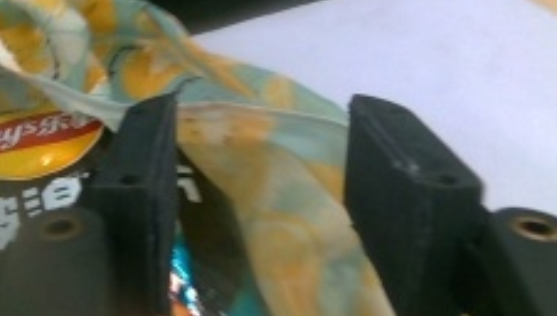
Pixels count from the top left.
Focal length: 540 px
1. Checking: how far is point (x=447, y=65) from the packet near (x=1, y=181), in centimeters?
27.3 centimetres.
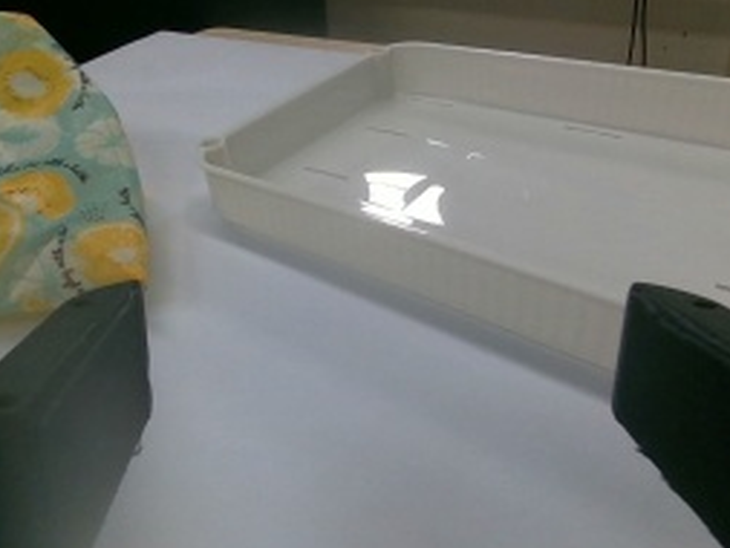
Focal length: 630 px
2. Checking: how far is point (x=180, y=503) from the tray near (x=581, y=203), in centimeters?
24.1 centimetres.
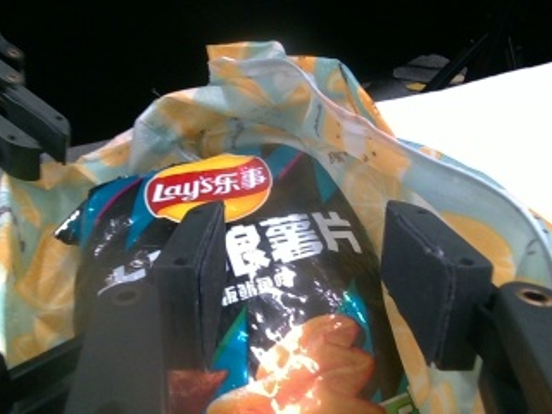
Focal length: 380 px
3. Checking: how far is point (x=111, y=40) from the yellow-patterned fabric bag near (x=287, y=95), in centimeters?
107.8 centimetres.
